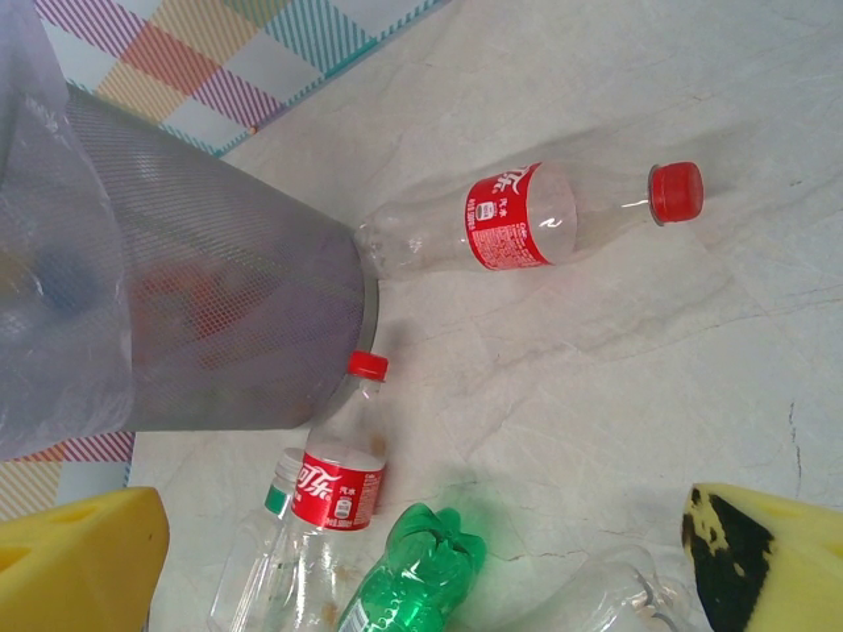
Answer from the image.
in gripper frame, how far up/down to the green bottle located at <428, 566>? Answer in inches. Down by 8 in.
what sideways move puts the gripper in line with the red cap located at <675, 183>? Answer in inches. Right by 5 in.
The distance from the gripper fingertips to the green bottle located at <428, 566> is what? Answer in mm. 242 mm.
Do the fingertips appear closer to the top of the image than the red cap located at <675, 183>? No.
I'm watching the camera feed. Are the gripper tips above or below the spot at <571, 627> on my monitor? Above.
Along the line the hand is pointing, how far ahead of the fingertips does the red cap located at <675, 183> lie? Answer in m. 0.19 m.
